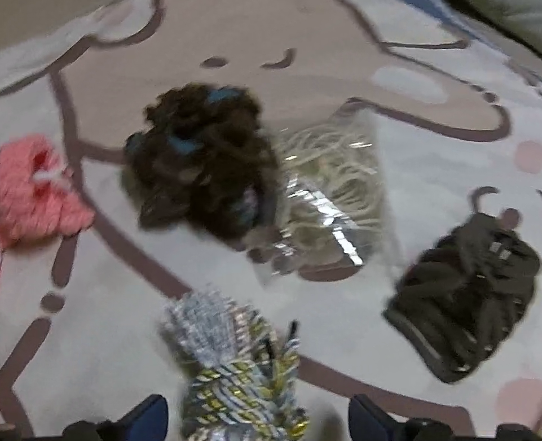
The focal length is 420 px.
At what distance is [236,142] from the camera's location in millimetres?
193

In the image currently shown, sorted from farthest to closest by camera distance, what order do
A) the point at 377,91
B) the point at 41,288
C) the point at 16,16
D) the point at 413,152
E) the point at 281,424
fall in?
the point at 16,16 → the point at 377,91 → the point at 413,152 → the point at 41,288 → the point at 281,424

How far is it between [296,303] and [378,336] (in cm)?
4.4

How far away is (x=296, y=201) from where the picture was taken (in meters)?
0.21

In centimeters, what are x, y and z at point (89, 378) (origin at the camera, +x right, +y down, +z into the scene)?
(-8.5, 7.0, 17.0)

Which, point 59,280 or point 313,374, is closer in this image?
point 313,374

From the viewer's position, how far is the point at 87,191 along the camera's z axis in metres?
0.24

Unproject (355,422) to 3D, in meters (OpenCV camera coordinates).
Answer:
(0.027, 0.061, 0.117)

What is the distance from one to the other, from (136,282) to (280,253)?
0.249 feet

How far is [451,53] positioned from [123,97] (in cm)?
30.5

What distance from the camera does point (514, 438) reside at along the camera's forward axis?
0.07 meters

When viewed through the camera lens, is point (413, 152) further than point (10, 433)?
Yes

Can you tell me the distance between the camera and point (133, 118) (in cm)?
28.2

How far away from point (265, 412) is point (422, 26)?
40.8 centimetres

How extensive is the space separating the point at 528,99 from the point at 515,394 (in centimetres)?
28.5

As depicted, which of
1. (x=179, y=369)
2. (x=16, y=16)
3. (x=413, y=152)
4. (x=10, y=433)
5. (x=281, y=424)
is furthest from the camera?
(x=16, y=16)

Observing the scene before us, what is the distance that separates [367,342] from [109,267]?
13.9 centimetres

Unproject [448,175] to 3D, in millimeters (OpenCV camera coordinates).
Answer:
(121, -35, 271)

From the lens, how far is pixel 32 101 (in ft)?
0.93

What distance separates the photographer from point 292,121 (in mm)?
294

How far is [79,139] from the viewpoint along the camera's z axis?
26.6cm

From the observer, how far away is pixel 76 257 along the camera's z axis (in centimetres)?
21.4
